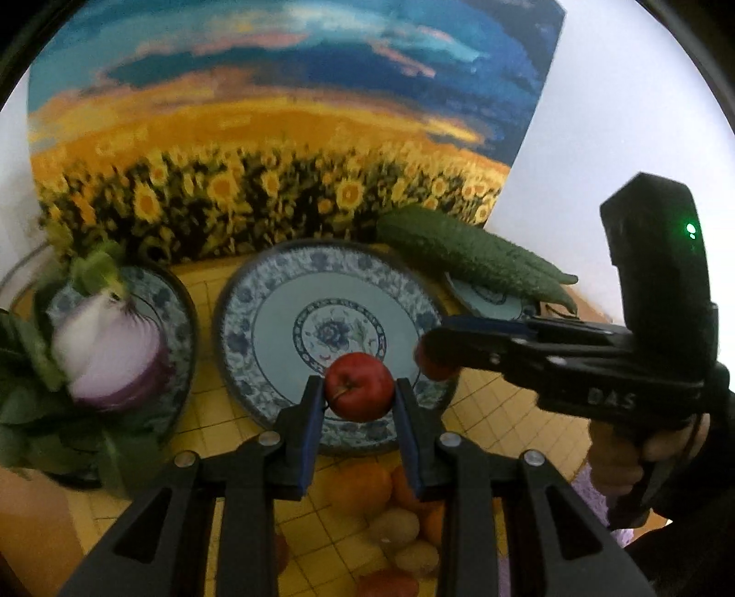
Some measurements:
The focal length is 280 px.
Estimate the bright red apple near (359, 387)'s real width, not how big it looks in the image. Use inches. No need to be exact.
Looks like 1 inch.

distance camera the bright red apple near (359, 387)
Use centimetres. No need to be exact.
Around 11 centimetres.

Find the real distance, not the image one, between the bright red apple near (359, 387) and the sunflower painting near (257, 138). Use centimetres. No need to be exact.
About 18 centimetres apart.

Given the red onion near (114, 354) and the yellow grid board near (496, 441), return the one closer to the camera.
The red onion.

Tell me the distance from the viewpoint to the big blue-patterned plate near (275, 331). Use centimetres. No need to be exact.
19 centimetres.

